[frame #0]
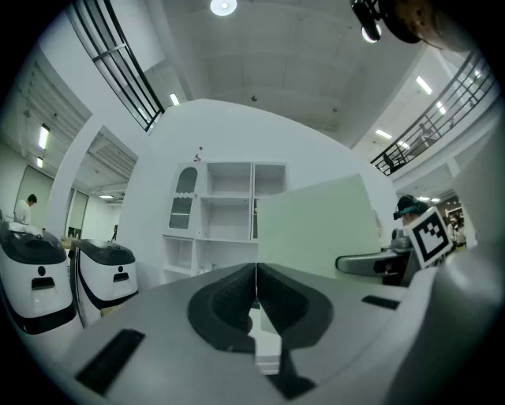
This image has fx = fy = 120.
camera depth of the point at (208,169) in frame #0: 103.0 cm
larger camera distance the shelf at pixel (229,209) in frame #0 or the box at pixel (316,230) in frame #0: the shelf
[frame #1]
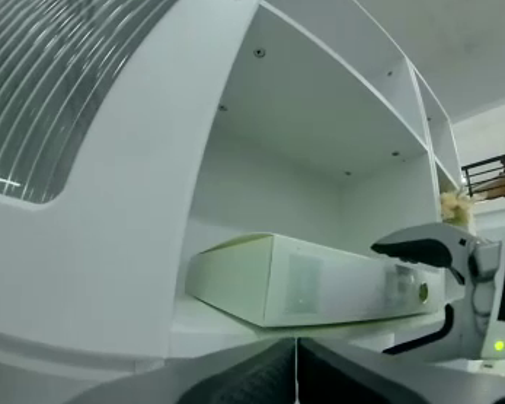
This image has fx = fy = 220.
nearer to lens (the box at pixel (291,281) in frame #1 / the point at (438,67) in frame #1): the box at pixel (291,281) in frame #1
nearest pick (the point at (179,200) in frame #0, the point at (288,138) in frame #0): the point at (179,200) in frame #0
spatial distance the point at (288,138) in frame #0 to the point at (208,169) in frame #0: 104.8 cm
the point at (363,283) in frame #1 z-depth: 15.9 cm
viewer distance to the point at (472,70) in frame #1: 235.0 cm
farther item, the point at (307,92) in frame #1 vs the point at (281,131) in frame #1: the point at (281,131) in frame #1
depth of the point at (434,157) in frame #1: 35.8 cm
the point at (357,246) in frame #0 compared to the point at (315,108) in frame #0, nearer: the point at (357,246) in frame #0
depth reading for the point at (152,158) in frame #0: 132.3 cm
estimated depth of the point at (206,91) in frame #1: 13.1 cm
